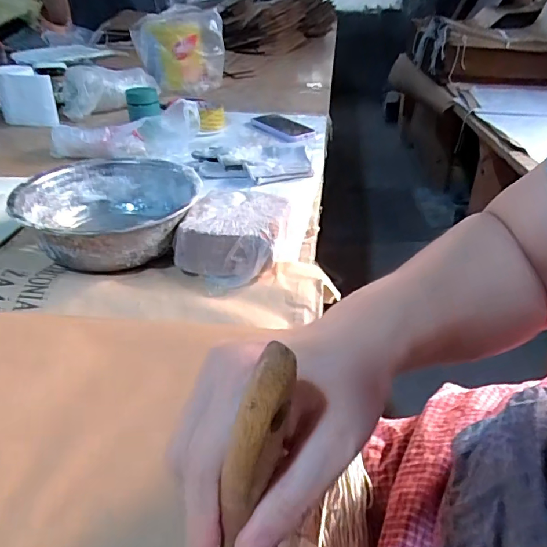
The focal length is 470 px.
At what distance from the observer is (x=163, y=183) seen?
2.178 feet

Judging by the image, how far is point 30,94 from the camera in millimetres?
1101

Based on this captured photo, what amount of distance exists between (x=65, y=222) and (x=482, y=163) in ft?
4.367

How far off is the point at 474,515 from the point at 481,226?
0.615ft

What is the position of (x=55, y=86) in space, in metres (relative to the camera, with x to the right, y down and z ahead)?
(-0.600, -0.516, 1.272)

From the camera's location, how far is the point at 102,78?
115.5 cm

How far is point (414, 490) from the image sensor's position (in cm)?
38.3

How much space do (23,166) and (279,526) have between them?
86.8 centimetres

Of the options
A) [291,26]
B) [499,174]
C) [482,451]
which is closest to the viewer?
[482,451]

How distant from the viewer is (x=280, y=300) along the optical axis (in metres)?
0.504

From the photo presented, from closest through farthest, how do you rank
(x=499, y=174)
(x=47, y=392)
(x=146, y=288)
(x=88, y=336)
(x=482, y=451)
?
(x=482, y=451) → (x=47, y=392) → (x=88, y=336) → (x=146, y=288) → (x=499, y=174)

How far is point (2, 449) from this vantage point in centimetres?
33.6

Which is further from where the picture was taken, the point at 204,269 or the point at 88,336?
the point at 204,269

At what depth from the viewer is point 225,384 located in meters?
0.184

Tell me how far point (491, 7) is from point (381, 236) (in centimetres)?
133.2

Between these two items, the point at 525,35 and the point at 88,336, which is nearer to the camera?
the point at 88,336

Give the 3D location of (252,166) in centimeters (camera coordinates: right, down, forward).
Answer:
(-3.6, -18.2, 78.5)

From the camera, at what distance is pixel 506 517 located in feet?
0.884

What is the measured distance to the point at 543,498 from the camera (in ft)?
0.831

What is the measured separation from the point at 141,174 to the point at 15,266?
0.218 metres

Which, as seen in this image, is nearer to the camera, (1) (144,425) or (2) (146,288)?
(1) (144,425)

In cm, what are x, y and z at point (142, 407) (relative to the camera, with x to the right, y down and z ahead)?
(-10.2, 10.4, 36.4)

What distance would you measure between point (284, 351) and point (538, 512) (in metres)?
0.200
